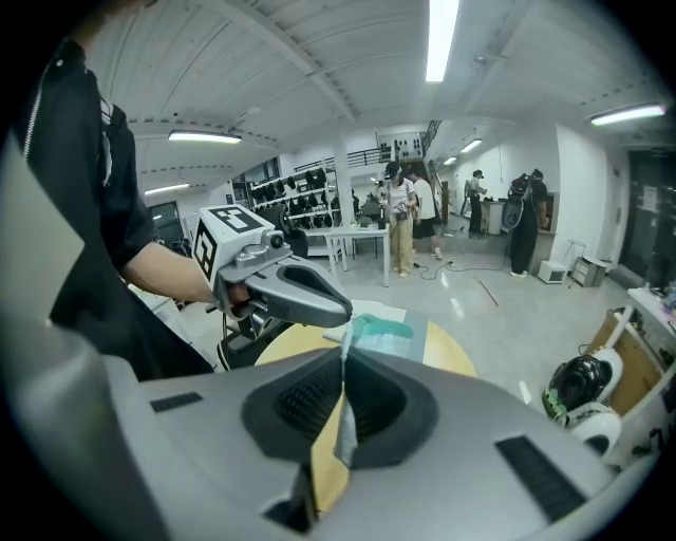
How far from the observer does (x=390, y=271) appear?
2.576 m

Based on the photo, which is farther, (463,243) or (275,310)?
(463,243)

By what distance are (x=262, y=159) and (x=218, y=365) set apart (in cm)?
455.2

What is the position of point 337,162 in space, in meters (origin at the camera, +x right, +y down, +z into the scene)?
(-0.141, -2.228, 2.974)

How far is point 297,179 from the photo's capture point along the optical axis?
294.9cm

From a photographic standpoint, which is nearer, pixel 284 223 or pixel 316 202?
pixel 284 223

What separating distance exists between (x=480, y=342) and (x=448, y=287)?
3.047 feet

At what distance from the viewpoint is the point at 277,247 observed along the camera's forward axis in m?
0.185

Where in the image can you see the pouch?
(381, 331)

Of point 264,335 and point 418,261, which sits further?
point 418,261

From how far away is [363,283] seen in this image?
92.25 inches

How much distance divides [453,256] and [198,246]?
136.98 inches

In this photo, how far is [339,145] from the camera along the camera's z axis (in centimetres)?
280.9

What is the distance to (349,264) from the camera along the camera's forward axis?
10.104ft

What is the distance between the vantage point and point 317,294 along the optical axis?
0.150 meters

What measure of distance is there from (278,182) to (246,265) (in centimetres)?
359.0

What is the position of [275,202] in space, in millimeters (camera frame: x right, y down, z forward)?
(-1540, -1474, 3236)

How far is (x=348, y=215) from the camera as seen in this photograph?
11.136 feet
